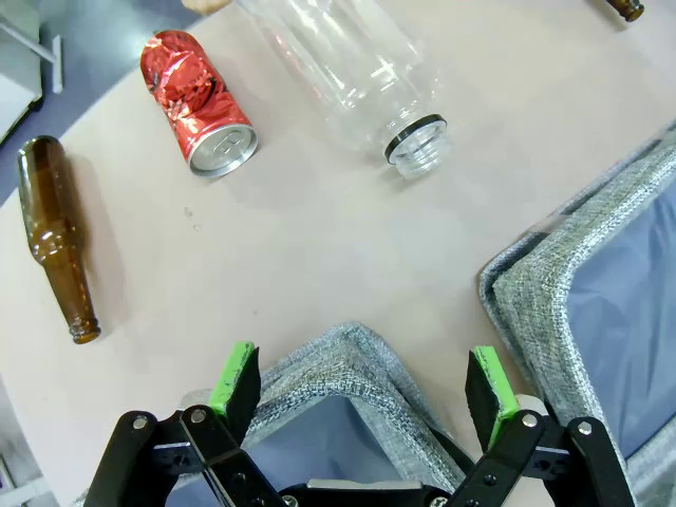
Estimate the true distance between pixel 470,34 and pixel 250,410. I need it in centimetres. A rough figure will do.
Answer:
29
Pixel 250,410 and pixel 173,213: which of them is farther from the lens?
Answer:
pixel 173,213
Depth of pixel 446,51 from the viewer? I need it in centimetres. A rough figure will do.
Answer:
25
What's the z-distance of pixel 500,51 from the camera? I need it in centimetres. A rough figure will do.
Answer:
25
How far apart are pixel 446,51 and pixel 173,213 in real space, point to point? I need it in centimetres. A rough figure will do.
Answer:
24
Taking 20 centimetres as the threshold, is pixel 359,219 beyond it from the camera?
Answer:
yes
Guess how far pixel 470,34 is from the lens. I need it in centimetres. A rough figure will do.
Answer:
25
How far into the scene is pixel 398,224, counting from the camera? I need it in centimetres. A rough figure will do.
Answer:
25
